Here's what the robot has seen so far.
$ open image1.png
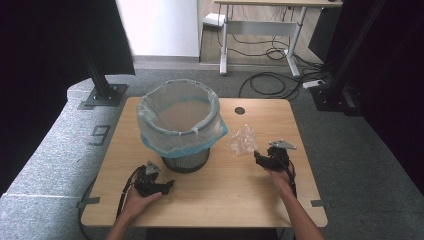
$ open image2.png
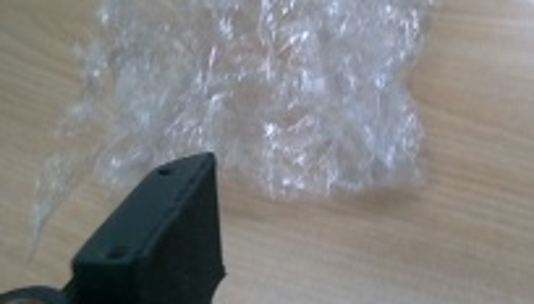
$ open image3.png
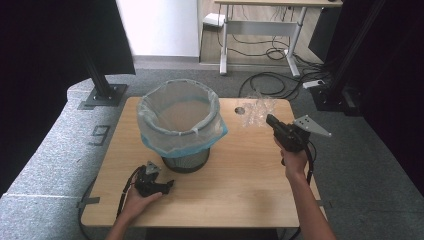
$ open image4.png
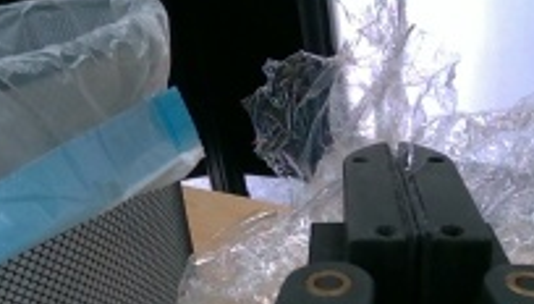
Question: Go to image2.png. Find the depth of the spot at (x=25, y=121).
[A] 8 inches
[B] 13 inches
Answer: A

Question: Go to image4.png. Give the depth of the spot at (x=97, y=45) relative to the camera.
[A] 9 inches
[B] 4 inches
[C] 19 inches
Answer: A

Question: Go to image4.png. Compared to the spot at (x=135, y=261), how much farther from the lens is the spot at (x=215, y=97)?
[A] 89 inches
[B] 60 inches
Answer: B

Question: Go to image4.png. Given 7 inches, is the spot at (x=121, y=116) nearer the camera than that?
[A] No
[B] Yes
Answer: A

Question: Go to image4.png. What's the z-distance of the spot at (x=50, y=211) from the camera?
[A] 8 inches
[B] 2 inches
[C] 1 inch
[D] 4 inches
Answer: A

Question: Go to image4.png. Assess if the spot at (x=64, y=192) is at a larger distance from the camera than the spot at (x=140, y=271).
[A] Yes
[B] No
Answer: B

